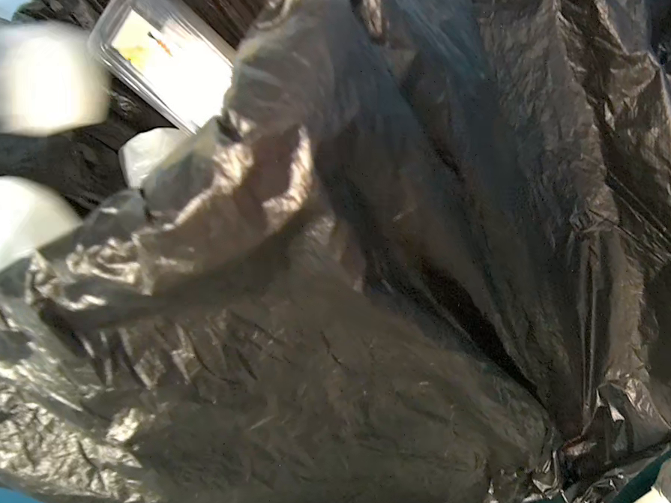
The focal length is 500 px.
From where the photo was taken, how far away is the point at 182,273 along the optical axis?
0.453 feet

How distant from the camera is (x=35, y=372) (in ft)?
0.558

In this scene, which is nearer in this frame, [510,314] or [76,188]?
[510,314]

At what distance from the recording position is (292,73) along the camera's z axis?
0.409ft

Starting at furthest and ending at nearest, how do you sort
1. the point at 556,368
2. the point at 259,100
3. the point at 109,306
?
the point at 556,368, the point at 109,306, the point at 259,100

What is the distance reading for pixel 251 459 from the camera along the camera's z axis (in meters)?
0.195

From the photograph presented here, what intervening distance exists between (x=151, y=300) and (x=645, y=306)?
10.02 inches

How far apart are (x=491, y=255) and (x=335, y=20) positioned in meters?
0.105

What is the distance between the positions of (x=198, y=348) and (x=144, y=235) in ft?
0.131

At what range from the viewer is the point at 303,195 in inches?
4.99

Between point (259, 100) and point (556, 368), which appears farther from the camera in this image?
point (556, 368)

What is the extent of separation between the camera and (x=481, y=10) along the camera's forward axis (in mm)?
243

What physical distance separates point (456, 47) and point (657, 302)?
187mm

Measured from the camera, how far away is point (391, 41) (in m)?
0.146

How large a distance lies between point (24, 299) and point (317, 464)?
11.4cm

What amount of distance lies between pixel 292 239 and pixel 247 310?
2.9 cm

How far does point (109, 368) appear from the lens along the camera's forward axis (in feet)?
0.536

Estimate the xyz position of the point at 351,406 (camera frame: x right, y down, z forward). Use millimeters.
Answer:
(8, 54, 189)

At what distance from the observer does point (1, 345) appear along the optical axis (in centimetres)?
16.8

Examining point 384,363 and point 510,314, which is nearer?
point 384,363

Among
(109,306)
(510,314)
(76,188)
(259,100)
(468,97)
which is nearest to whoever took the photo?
(259,100)

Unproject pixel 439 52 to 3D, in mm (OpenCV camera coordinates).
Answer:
(34, -59, 162)

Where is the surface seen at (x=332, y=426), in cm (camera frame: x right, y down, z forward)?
(0.0, 6.3, 19.5)
